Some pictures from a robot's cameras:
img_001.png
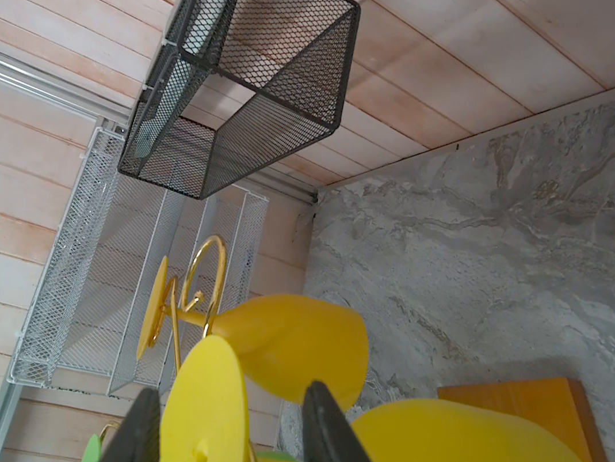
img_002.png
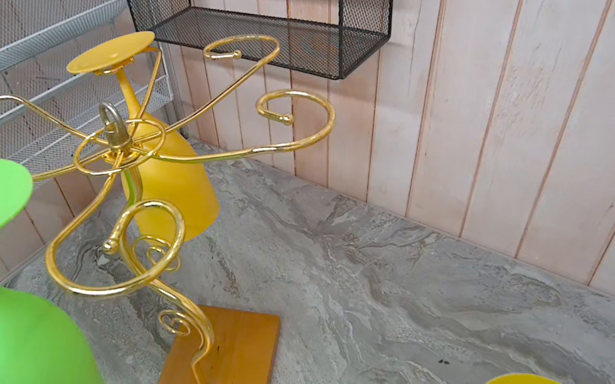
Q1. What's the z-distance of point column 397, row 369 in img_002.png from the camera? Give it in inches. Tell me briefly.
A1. Approximately 19.0 inches.

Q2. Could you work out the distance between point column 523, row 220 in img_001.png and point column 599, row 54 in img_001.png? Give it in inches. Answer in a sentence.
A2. My estimate is 6.1 inches.

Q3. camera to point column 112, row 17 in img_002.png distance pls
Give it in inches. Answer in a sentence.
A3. It's 22.6 inches away.

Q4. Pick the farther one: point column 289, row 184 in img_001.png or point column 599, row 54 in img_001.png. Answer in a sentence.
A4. That's point column 289, row 184 in img_001.png.

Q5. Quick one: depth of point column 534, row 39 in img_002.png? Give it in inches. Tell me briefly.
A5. Close to 19.0 inches.

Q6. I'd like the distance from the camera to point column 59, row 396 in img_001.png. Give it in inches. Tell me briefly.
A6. Somewhere near 22.4 inches.

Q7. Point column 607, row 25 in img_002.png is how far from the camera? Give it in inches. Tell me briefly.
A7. Roughly 17.5 inches.

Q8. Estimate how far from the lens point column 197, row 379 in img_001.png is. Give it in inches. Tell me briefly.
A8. Roughly 6.0 inches from the viewpoint.

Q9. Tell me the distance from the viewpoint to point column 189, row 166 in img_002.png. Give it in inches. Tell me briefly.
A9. 14.8 inches or so.

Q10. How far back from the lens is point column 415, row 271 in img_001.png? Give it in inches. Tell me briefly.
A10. 21.7 inches or so.

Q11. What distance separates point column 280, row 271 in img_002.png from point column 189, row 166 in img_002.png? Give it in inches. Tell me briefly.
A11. ~10.2 inches

